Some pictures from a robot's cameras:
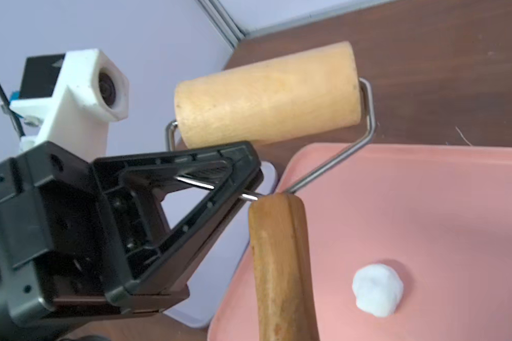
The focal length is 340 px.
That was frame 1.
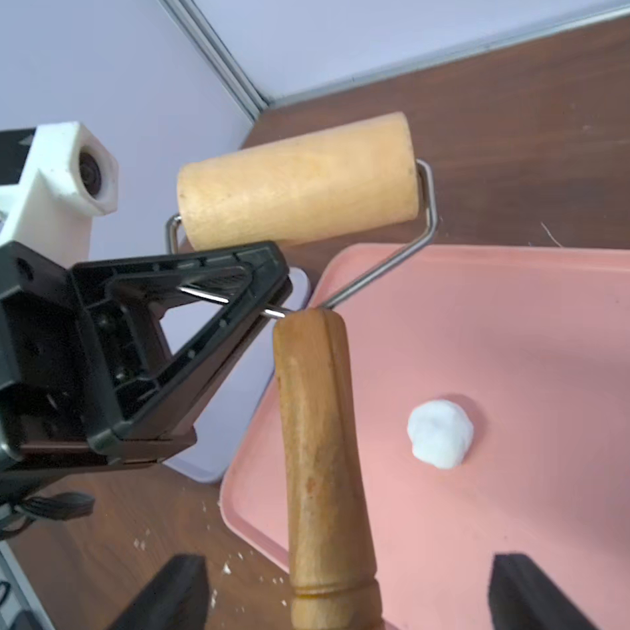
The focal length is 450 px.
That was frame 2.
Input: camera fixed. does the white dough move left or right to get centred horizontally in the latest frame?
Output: left
